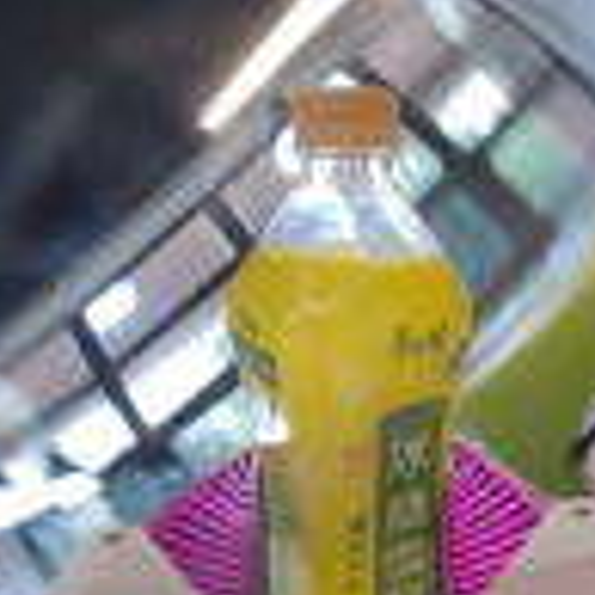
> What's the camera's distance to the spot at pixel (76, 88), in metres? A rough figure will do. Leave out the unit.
2.23
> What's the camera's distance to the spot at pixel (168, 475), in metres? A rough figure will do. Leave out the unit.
3.41
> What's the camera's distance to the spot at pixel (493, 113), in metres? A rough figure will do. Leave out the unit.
3.06
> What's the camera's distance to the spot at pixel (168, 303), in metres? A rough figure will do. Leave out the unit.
3.56
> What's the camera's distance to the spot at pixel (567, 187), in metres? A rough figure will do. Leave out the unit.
2.86
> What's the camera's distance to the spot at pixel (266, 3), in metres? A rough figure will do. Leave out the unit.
2.39
